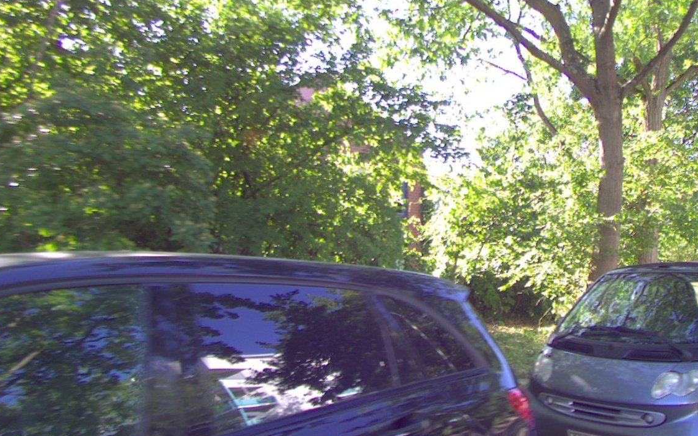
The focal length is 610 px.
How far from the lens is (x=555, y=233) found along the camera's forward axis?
9.51 metres

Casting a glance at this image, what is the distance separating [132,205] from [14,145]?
80 cm

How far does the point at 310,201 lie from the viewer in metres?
7.24

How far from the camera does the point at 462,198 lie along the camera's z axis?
8.57 m

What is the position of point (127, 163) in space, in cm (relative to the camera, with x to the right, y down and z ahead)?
(-158, -37, 458)

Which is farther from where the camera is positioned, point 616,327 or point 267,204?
point 267,204

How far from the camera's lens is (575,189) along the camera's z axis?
34.1 ft

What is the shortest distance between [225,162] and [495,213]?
438 centimetres

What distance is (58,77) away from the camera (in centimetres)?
502

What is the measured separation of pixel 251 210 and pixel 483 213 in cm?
412

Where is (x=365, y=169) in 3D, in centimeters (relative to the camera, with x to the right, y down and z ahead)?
(25, -67, 882)

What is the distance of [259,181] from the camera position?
8609 millimetres

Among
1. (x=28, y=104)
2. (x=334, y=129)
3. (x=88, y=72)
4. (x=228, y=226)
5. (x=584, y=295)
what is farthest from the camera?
(x=334, y=129)

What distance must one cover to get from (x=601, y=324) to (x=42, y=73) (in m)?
4.74

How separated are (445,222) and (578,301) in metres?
4.90

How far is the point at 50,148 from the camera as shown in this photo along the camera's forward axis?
4.29m

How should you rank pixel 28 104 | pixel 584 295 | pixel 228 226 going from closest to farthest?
pixel 28 104 < pixel 584 295 < pixel 228 226

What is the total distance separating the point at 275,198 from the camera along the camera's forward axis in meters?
7.36

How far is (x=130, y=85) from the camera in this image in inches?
179

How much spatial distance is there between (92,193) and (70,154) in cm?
33

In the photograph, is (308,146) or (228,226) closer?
(228,226)

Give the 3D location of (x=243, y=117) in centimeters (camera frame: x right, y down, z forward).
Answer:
(-124, -114, 751)

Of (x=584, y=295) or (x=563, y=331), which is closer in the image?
(x=563, y=331)
